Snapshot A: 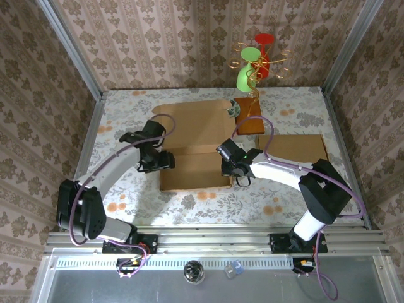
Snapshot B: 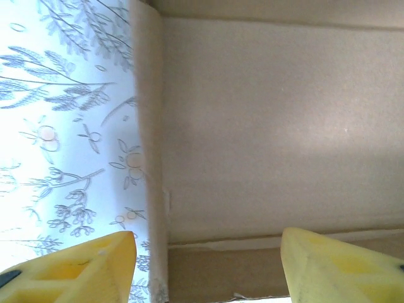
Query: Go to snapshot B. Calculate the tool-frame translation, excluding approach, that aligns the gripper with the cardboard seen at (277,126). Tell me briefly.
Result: Approximately 53 mm to the right and 9 mm up.
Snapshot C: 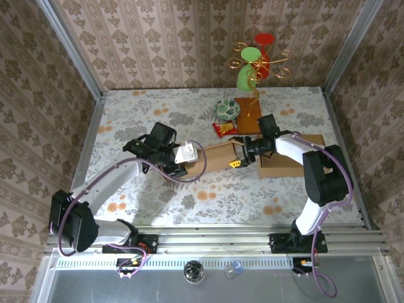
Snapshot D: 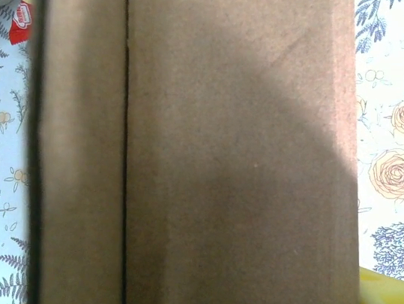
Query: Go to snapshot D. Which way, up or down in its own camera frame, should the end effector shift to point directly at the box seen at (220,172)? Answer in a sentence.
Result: Move the hand up.
